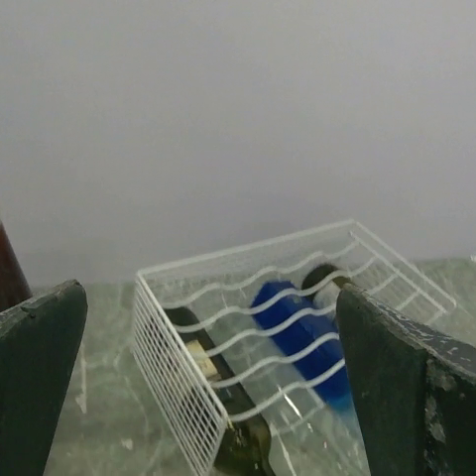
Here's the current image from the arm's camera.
(1) Considering only the image's vertical axis, to reach the rack at (174,280), which way does the dark green wine bottle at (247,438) need to move?
Solution: up
(2) For the rack at (174,280) to end up at the dark green wine bottle, does it shift right or left?
Solution: right
